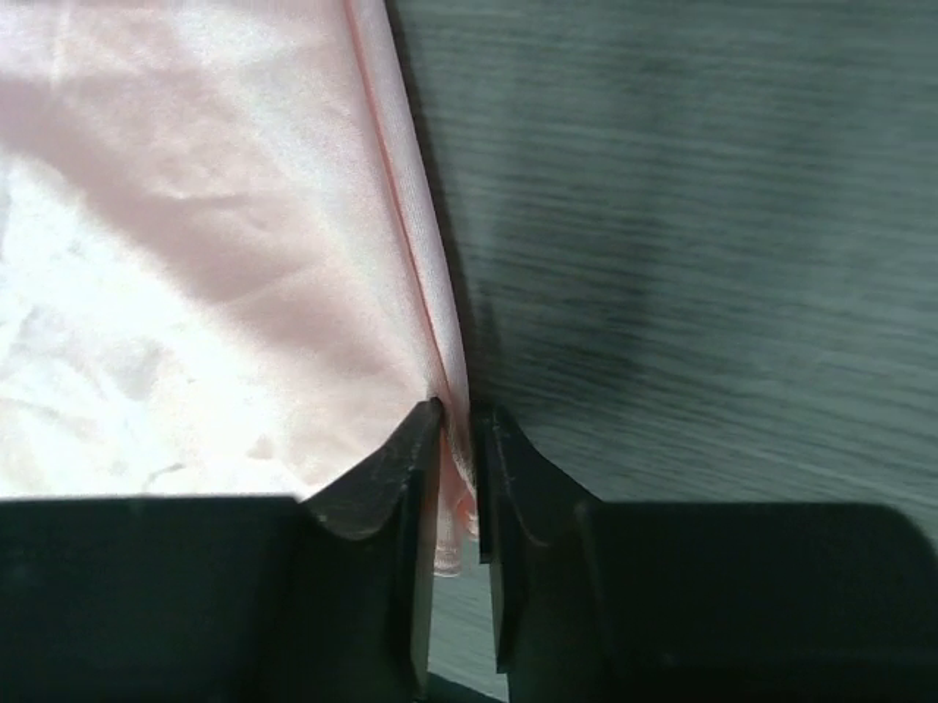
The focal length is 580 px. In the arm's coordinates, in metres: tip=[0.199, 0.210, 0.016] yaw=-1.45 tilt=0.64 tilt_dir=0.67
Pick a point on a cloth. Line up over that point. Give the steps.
Cloth: pixel (229, 311)
Where the gripper would land: (467, 412)
Gap right in the image ~ -0.073 m
Gap up in the image ~ 0.021 m
Image right, in the arm's axes = (cos(yaw), sin(yaw)) = (cos(-1.45), sin(-1.45)) = (0.121, -0.993)
Image up, in the arm's axes = (-sin(yaw), cos(yaw)) = (0.993, 0.121)
Move = gap right * image right + gap up * image up = -0.073 * (0.121, -0.993) + 0.021 * (0.993, 0.121) = (0.012, 0.075) m
Target = tip + move = (0.199, 0.210) + (0.012, 0.075) = (0.211, 0.285) m
Distance to move = sqrt(0.012**2 + 0.075**2) = 0.076 m
Lined up before moving (within 0.02 m)? 0.076 >= 0.02, so no
